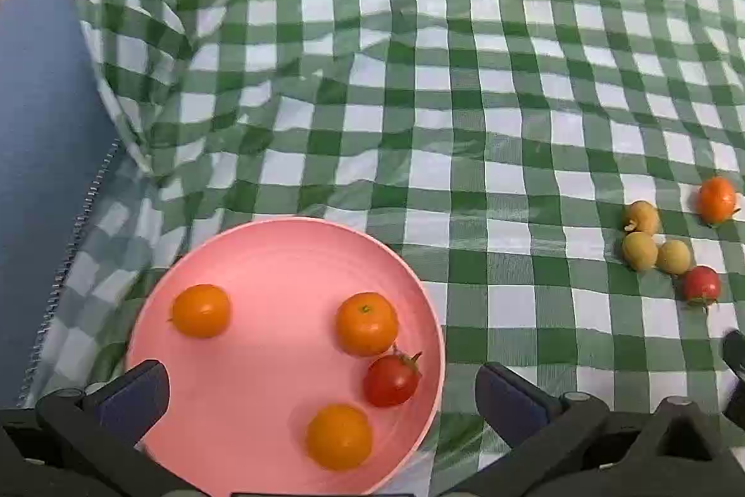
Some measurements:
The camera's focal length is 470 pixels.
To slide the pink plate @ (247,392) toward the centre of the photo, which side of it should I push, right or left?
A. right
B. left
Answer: B
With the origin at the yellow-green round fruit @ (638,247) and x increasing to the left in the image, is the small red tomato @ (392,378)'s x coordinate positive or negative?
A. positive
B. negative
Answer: A
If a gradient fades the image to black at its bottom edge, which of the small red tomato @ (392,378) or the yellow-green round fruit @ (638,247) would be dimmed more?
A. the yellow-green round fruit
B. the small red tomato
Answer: B
